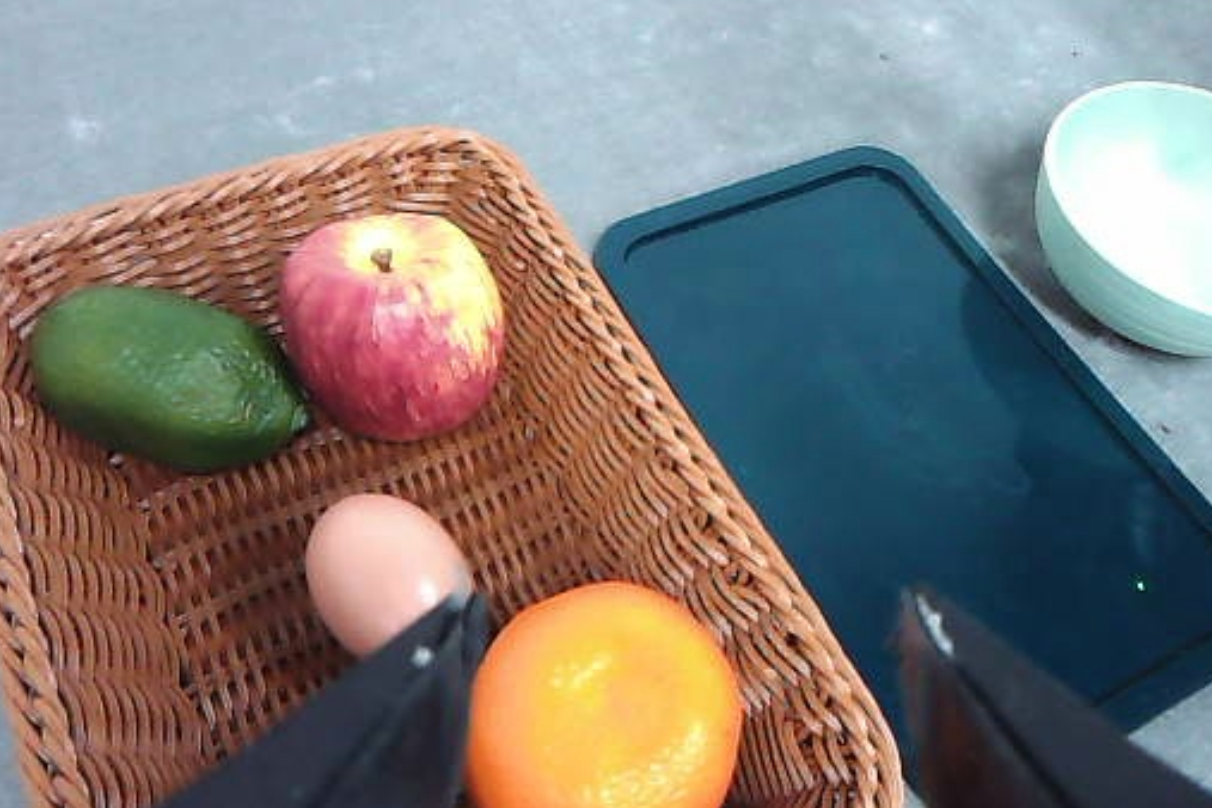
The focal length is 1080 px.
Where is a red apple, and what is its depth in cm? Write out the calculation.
Pixel: (390, 297)
Opposite edges: (377, 215), (408, 437)
Apparent size = √((408 − 377)² + (437 − 215)²) = 224 px
Actual size ≈ 7.6 cm
Distance = focal length × actual size / apparent size = 1080 × 7.6 / 224 = 36.6 cm
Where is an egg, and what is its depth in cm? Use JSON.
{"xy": [386, 565], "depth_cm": 31.9}
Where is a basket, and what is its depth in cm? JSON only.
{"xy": [156, 632], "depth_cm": 33.2}
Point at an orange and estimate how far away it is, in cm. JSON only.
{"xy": [603, 732], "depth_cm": 28.0}
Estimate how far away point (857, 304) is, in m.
0.463
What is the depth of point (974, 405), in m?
0.438
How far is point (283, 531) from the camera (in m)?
0.363
